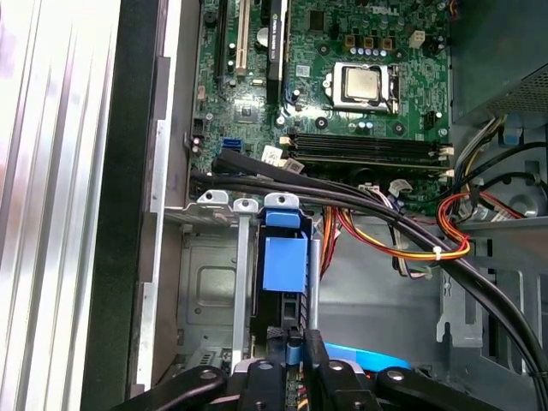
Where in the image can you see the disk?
(282,265)

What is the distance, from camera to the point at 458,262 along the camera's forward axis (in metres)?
0.230

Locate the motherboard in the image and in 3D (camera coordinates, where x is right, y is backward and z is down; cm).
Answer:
(326, 76), at (5.0, -32.6, -12.9)

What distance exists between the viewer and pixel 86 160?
32.6 centimetres

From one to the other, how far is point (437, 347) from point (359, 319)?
7.9cm

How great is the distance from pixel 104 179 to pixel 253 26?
246 millimetres

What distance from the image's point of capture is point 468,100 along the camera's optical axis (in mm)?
312

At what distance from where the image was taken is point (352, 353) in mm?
154

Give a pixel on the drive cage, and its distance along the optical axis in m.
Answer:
[210, 282], 0.315 m

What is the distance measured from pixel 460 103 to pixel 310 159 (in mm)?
166

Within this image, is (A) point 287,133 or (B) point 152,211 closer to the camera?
(B) point 152,211

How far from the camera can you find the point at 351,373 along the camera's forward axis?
102 millimetres

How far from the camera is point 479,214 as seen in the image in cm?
29.4

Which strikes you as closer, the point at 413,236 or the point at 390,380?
the point at 390,380

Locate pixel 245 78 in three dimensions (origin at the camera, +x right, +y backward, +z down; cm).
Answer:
(-2.8, -32.1, -12.5)

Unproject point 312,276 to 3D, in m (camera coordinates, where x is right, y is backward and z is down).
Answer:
(0.019, -0.175, 0.034)

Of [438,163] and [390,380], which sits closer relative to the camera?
[390,380]

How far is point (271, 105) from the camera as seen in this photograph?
0.319 meters

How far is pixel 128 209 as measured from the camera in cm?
14.9

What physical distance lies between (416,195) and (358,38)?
0.536ft
